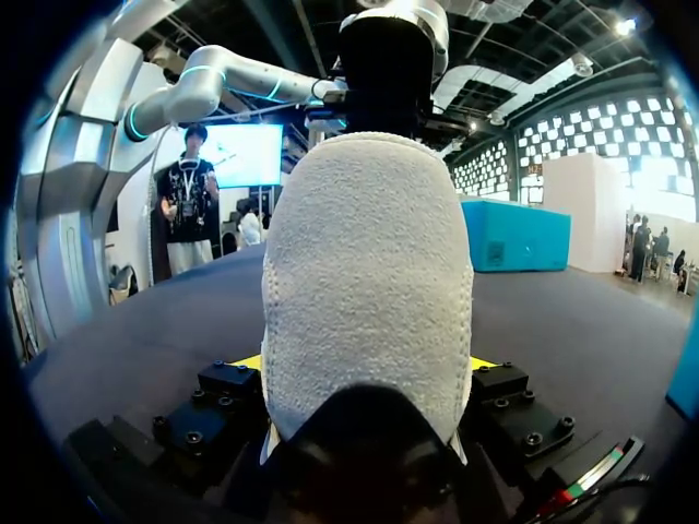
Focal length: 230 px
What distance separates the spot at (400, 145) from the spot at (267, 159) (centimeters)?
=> 225.0 centimetres.
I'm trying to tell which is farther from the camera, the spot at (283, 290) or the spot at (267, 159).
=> The spot at (267, 159).
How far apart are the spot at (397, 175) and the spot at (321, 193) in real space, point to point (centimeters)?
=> 2.3 centimetres.
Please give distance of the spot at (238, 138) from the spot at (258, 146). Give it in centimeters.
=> 23.0 centimetres.
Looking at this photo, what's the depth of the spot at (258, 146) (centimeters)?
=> 178.8 centimetres.
